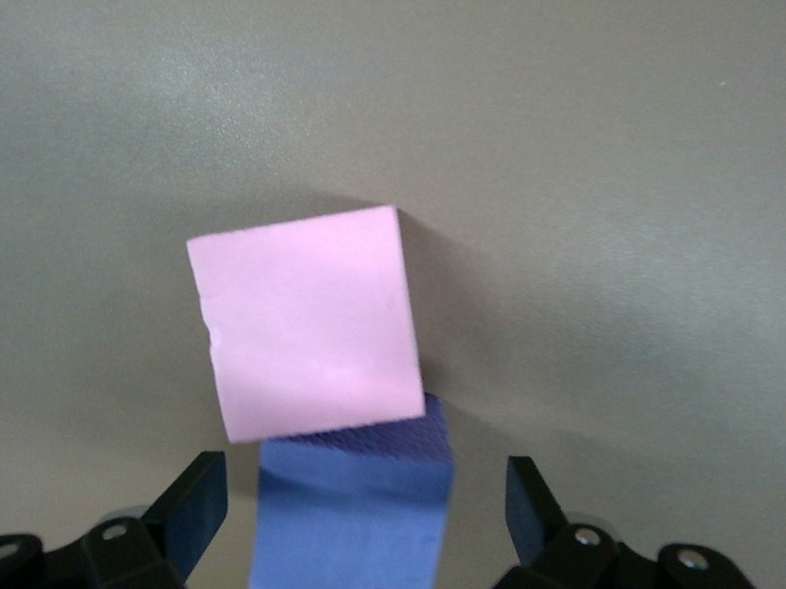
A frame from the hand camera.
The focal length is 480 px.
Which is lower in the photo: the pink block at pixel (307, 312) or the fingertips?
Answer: The fingertips
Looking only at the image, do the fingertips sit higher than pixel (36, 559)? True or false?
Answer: True
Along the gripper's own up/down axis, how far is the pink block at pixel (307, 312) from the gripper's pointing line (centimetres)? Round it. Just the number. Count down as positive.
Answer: -6
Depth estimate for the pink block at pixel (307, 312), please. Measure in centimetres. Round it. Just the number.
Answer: 13
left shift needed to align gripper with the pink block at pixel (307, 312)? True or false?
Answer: True
